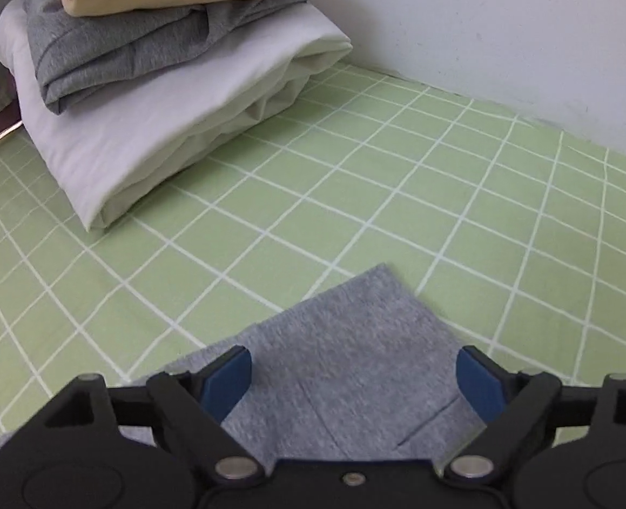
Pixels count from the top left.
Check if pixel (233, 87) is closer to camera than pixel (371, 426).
No.

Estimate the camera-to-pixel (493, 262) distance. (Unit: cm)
Approx. 21.2 cm.

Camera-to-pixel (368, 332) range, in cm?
Approx. 18.2 cm.

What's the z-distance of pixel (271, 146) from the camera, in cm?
Approx. 29.8 cm.

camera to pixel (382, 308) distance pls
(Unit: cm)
Approx. 19.1 cm.

